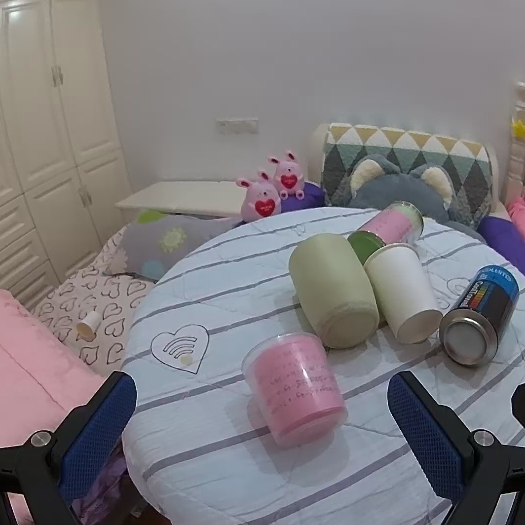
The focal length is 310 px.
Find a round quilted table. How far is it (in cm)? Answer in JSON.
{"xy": [217, 480], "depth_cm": 19.0}
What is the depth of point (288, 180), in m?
0.995
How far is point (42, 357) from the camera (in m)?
0.595
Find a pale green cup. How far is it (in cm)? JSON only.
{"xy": [333, 295], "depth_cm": 26.9}
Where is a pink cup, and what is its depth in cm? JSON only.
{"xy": [294, 393], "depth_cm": 19.3}
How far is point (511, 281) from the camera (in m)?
0.249
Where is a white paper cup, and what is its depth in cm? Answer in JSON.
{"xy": [405, 295], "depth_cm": 26.8}
